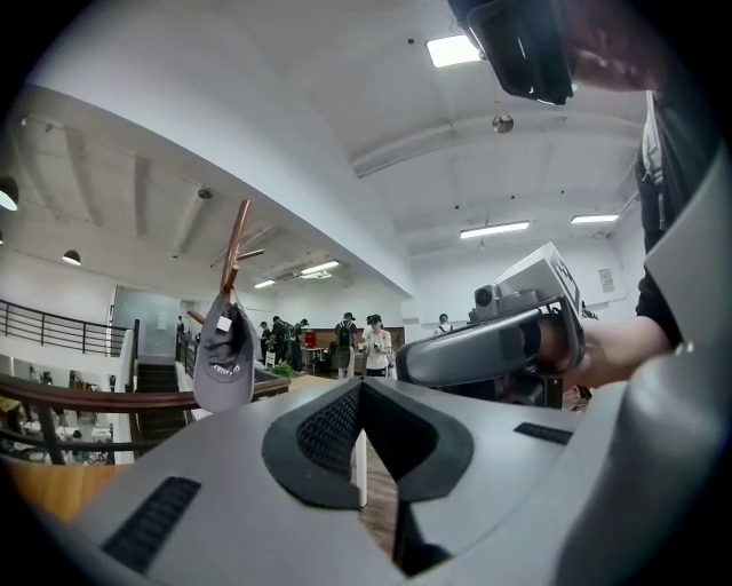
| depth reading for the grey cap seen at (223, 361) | 0.342 m. |
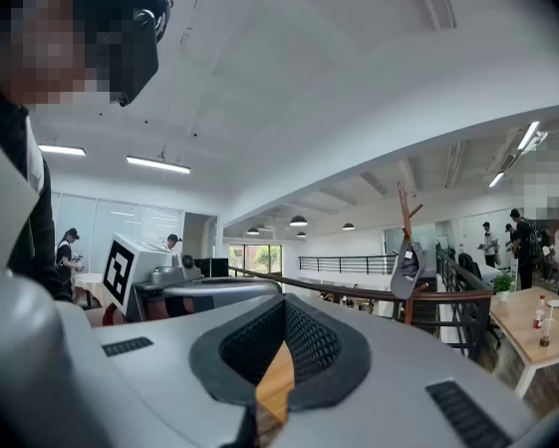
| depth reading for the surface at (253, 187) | 2.952 m. |
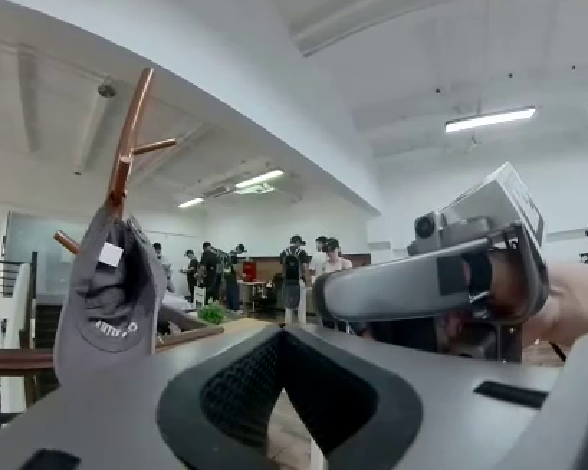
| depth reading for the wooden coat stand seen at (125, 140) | 0.304 m. |
